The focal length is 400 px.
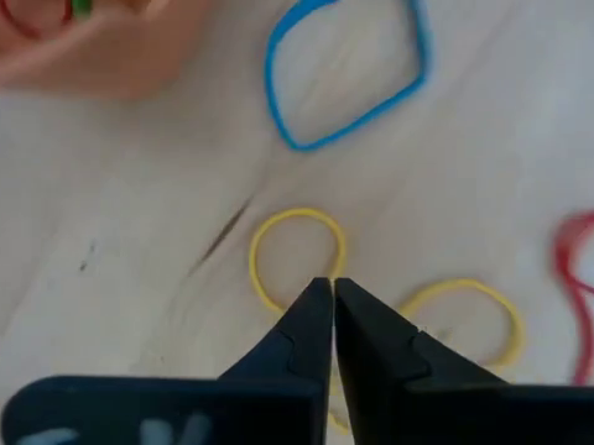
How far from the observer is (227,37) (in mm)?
137

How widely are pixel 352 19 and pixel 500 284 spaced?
0.11 metres

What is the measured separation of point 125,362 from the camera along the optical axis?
0.15 metres

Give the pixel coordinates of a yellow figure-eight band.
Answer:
(297,213)

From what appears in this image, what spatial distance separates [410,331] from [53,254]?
0.13 metres

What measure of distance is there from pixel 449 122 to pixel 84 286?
14.4 centimetres

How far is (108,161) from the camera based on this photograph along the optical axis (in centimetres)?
14.0

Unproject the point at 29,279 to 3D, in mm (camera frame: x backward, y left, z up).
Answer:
(-143, 99, -21)

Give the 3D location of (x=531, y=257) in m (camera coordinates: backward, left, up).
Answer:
(-0.148, -0.085, -0.013)

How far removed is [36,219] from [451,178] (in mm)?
150

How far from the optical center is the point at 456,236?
0.15 meters

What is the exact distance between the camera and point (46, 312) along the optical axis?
0.473ft

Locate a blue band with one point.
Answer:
[303, 141]

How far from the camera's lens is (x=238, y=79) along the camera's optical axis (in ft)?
0.45

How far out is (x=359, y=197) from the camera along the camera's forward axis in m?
0.14

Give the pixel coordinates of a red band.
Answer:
[576,284]

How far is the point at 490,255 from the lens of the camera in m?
0.15
